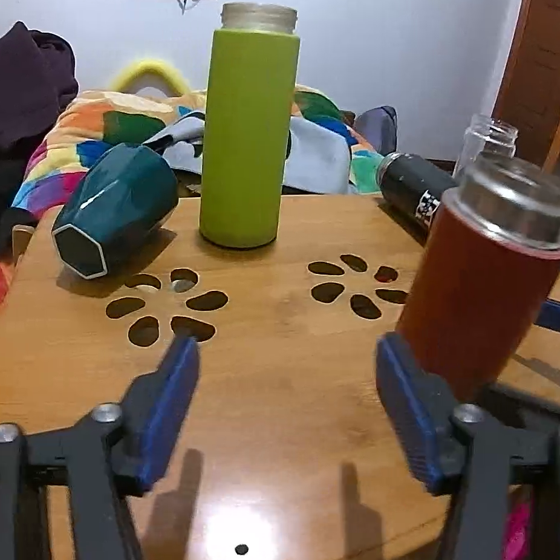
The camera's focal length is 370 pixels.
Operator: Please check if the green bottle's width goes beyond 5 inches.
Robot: nope
